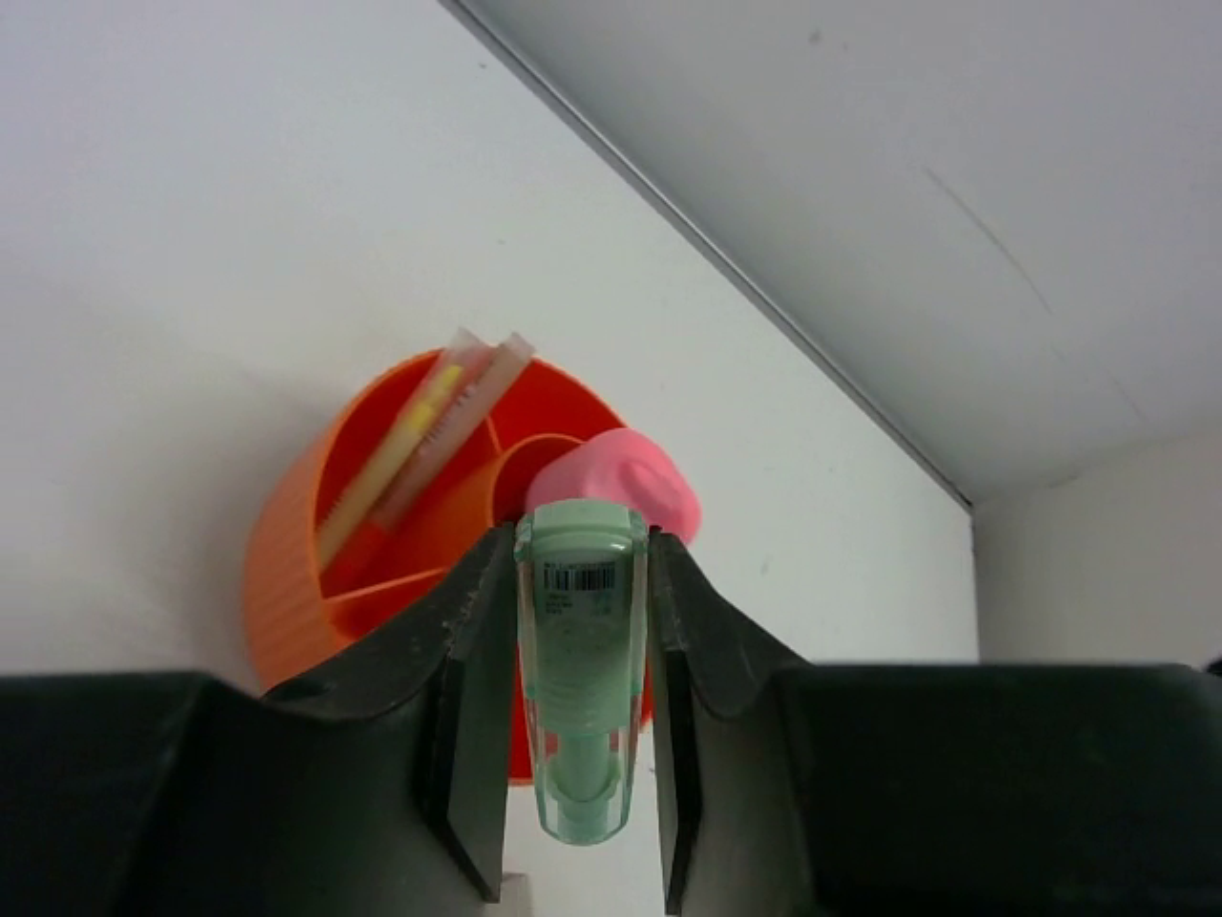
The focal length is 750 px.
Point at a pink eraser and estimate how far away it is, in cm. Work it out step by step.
Position in the image: (621, 467)
Opposite edges: (550, 464), (691, 491)
Apparent size = √((691 - 550)² + (491 - 464)²) = 144 px
True size ≈ 4.1 cm
Distance = focal length · true size / apparent size = 750 · 4.1 / 144 = 21.4 cm
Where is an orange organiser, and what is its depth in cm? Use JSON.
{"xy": [302, 619], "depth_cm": 20.6}
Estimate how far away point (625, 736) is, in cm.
15.9
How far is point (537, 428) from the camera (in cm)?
29.6
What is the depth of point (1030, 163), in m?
0.531
